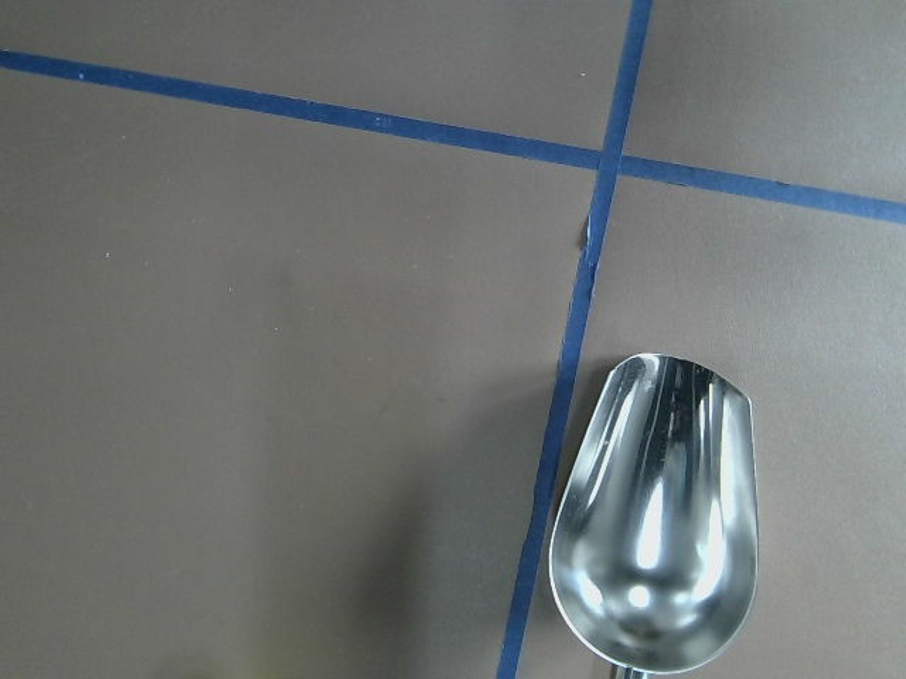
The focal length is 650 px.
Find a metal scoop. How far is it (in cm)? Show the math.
Position in the image: (653, 546)
Edge pixels: (557, 516), (756, 516)
Size in the image = 756 − 557 = 199 px
Real size ≈ 9.7 cm
Depth = focal length × real size / size in the image = 650 × 9.7 / 199 = 31.7 cm
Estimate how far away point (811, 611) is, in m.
0.345
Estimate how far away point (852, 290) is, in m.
0.334
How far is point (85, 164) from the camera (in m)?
0.358
